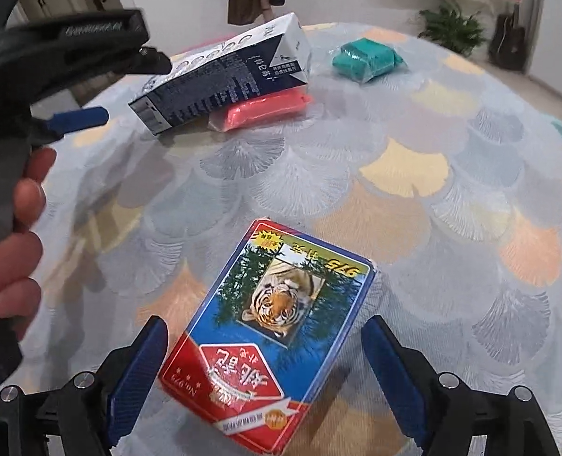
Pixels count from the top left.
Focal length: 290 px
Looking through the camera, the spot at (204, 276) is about 5.7 inches away.
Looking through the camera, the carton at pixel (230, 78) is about 6.7 inches away.
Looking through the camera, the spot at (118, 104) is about 10.6 inches away.
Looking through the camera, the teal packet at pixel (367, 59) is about 7.6 inches away.
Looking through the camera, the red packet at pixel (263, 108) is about 7.3 inches away.
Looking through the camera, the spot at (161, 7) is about 45.0 inches away.
